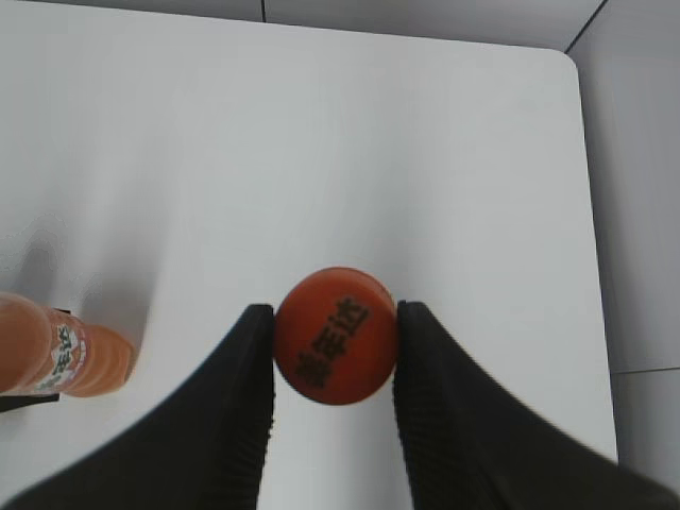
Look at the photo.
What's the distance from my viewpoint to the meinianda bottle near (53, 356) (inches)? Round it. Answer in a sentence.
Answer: The camera is separated from the meinianda bottle near (53, 356) by 12 in.
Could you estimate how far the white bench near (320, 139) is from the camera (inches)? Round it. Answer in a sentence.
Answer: Judging by eye, the white bench near (320, 139) is 22 in from the camera.
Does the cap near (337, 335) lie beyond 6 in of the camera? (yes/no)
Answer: No
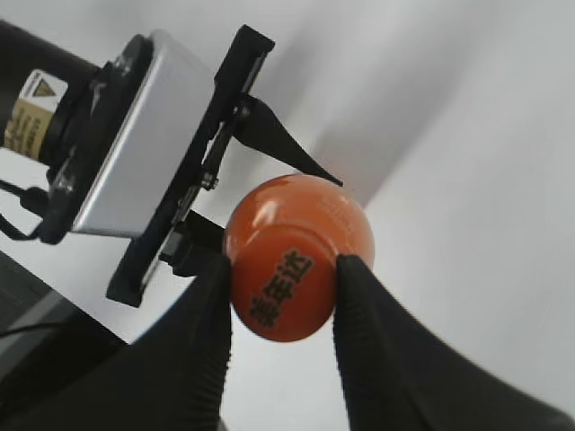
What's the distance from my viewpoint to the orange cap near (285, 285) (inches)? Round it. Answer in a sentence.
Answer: The camera is separated from the orange cap near (285, 285) by 4 in.
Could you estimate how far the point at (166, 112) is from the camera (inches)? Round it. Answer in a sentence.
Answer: Judging by eye, the point at (166, 112) is 5 in from the camera.
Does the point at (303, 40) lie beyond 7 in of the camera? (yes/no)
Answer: Yes
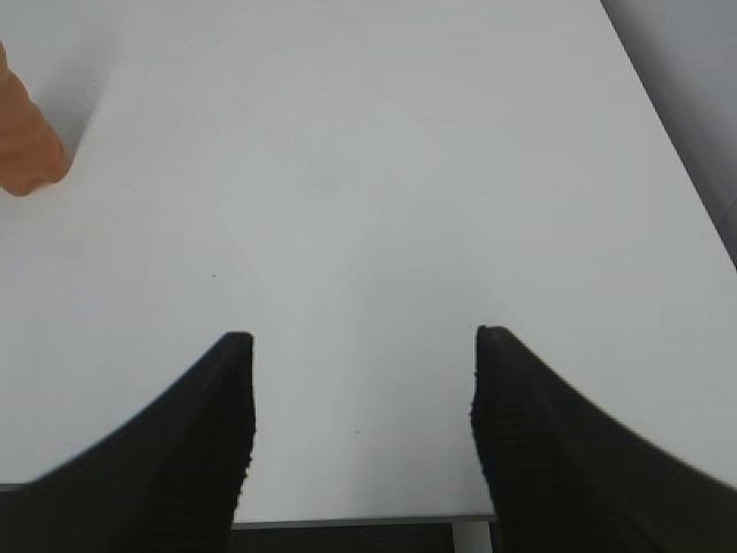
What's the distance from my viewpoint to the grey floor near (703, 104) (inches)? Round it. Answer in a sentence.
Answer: The camera is separated from the grey floor near (703, 104) by 20 in.
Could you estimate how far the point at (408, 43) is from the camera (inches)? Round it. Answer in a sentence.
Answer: Judging by eye, the point at (408, 43) is 23 in from the camera.
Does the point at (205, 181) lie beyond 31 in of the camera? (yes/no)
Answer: No
